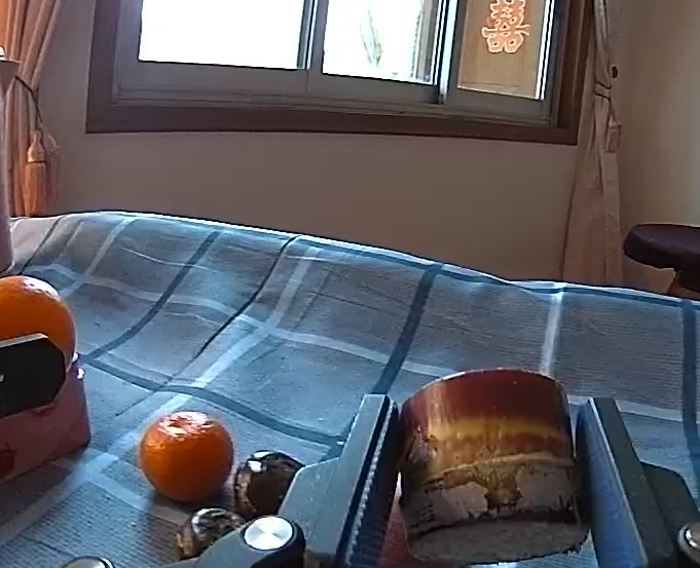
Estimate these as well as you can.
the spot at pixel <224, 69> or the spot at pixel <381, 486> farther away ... The spot at pixel <224, 69>
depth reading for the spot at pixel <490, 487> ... 98 mm
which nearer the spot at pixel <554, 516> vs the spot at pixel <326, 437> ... The spot at pixel <554, 516>
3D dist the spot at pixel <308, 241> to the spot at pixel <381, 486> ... 454 mm
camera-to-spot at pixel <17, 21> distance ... 1002 mm
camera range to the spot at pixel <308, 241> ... 549 mm
